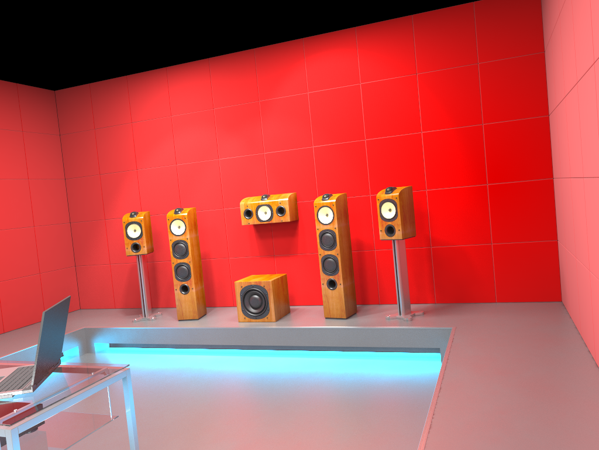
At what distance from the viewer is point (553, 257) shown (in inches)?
165

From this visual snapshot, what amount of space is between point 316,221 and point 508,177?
1619 millimetres

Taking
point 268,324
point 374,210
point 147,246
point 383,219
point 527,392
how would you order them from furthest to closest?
point 147,246
point 374,210
point 268,324
point 383,219
point 527,392

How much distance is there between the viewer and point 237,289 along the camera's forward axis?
455 cm

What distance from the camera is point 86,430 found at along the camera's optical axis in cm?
199

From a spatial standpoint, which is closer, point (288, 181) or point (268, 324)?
point (268, 324)

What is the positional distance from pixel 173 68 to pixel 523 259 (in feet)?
12.5

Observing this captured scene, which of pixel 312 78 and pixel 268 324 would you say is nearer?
pixel 268 324

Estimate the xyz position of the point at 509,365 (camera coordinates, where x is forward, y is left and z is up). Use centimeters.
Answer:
(289, -117, -78)

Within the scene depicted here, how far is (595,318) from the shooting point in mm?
2719

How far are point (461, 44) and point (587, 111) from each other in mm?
2035

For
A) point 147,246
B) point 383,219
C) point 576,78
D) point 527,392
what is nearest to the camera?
point 527,392

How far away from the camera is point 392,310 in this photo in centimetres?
445

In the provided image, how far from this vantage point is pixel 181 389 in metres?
3.72

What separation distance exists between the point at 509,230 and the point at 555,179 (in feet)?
1.79

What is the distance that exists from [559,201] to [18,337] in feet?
15.7

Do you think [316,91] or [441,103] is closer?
[441,103]

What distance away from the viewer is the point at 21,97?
214 inches

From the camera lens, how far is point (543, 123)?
4.14 metres

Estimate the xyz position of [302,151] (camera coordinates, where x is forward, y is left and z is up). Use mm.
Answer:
(4877, -30, 690)

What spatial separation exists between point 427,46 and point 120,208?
355 centimetres

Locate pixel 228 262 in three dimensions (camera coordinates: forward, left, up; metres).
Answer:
(5.25, 0.72, -0.38)

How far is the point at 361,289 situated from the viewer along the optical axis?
4.79 meters
